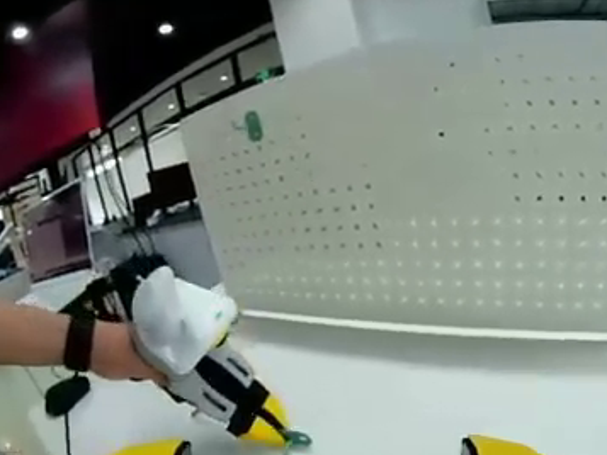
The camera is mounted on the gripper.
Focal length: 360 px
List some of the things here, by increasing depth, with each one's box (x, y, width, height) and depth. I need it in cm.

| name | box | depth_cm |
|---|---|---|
| black wristband | [63, 316, 32, 56] | 25.6 |
| green pegboard attachment | [233, 110, 31, 33] | 48.0 |

